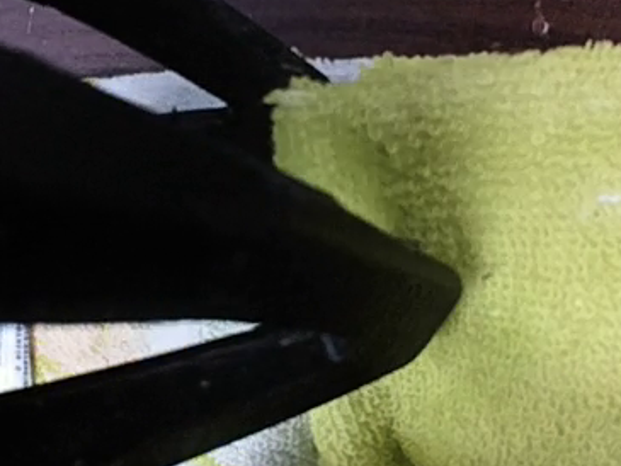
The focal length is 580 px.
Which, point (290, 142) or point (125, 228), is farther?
point (290, 142)

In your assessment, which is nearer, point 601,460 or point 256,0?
point 601,460

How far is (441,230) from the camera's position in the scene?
0.07 m

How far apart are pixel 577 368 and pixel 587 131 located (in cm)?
2.9

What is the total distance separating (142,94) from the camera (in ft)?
0.41

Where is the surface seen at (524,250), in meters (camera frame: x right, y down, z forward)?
(0.027, 0.002, 0.068)

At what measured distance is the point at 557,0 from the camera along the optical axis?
0.278ft

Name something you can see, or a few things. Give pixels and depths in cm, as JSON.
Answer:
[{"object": "plain lime back shows", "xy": [565, 312], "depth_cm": 6.6}]

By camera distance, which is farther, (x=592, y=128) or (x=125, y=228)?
(x=592, y=128)

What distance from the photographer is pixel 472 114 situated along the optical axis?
2.73 inches

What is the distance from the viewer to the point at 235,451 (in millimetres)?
99

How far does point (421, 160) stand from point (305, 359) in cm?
3.0

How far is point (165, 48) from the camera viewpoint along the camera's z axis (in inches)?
3.05

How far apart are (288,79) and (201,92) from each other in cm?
3.5

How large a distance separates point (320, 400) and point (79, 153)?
0.04m

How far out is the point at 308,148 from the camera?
0.257 feet

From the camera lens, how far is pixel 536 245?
2.65 inches

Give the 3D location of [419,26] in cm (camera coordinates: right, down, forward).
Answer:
(2.0, -3.7, 9.8)
